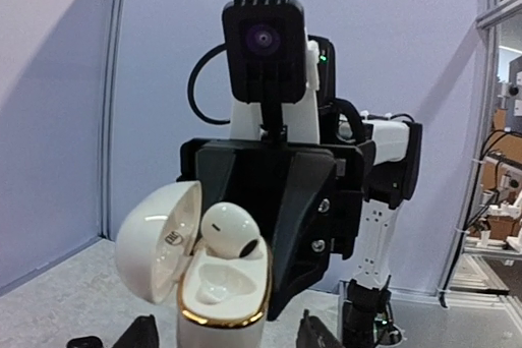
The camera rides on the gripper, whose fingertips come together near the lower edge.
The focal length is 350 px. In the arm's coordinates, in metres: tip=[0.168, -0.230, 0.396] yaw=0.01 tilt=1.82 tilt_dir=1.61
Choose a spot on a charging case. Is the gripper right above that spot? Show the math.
Charging case: at (223, 294)
Going straight down, the gripper lands at: (226, 334)
Offset right in the image ≈ -0.003 m
Offset up in the image ≈ -0.010 m (measured in the arm's xy plane; from this camera angle, the point appears above the landing spot)
Image right, in the arm's axes = (cos(yaw), sin(yaw)) = (cos(0.01), sin(0.01)) = (1.000, 0.010)
Image up, in the arm's axes = (-sin(yaw), cos(yaw)) = (-0.010, 1.000)
Move = offset right · image right + offset up · image up = -0.003 · (1.000, 0.010) + (-0.010) · (-0.010, 1.000) = (-0.003, -0.010) m
Target = tip + move = (0.168, -0.230) + (-0.003, -0.010) = (0.165, -0.240) m
Length of the move = √((-0.003)² + (-0.010)²) = 0.010 m
Lined up (within 0.02 m)? 0.010 < 0.02, so yes
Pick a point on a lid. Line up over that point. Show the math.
Lid: at (158, 235)
Going straight down, the gripper lands at: (226, 334)
Offset right in the image ≈ -0.021 m
Offset up in the image ≈ -0.005 m (measured in the arm's xy plane; from this camera angle, the point appears above the landing spot)
Image right, in the arm's axes = (cos(yaw), sin(yaw)) = (cos(0.01), sin(0.01)) = (1.000, 0.010)
Image up, in the arm's axes = (-sin(yaw), cos(yaw)) = (-0.010, 1.000)
Move = offset right · image right + offset up · image up = -0.021 · (1.000, 0.010) + (-0.005) · (-0.010, 1.000) = (-0.021, -0.005) m
Target = tip + move = (0.168, -0.230) + (-0.021, -0.005) = (0.147, -0.235) m
Length of the move = √((-0.021)² + (-0.005)²) = 0.022 m
Lined up before the move (within 0.02 m)? 0.022 ≥ 0.02, so no
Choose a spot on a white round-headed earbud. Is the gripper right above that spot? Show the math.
White round-headed earbud: at (230, 231)
Going straight down, the gripper lands at: (226, 334)
Offset right in the image ≈ -0.003 m
Offset up in the image ≈ 0.009 m
Image right, in the arm's axes = (cos(yaw), sin(yaw)) = (cos(0.01), sin(0.01)) = (1.000, 0.010)
Image up, in the arm's axes = (-sin(yaw), cos(yaw)) = (-0.010, 1.000)
Move = offset right · image right + offset up · image up = -0.003 · (1.000, 0.010) + 0.009 · (-0.010, 1.000) = (-0.003, 0.009) m
Target = tip + move = (0.168, -0.230) + (-0.003, 0.009) = (0.165, -0.221) m
Length of the move = √((-0.003)² + 0.009²) = 0.009 m
Lined up (within 0.02 m)? 0.009 < 0.02, so yes
